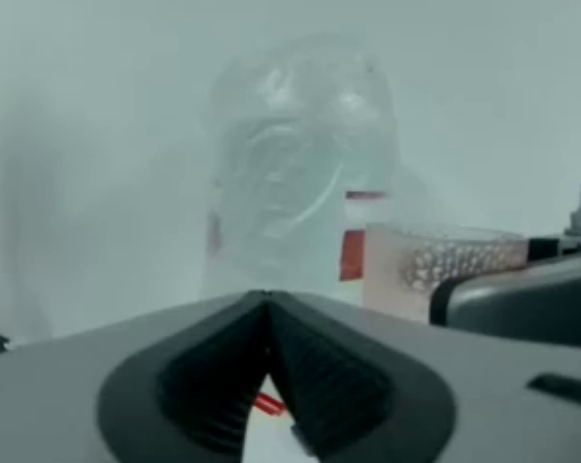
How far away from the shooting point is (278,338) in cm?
10.7

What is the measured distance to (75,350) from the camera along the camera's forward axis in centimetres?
7.0

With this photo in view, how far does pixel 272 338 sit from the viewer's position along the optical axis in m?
0.11

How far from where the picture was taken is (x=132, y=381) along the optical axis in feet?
0.20

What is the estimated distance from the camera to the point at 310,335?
0.287 ft

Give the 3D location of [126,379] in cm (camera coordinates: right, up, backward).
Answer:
(-3.6, -3.6, -6.3)

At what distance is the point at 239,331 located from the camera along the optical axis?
97 millimetres

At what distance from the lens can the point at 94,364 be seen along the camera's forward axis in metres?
0.07

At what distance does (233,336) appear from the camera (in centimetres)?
9.3

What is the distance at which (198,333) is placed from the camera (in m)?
0.08
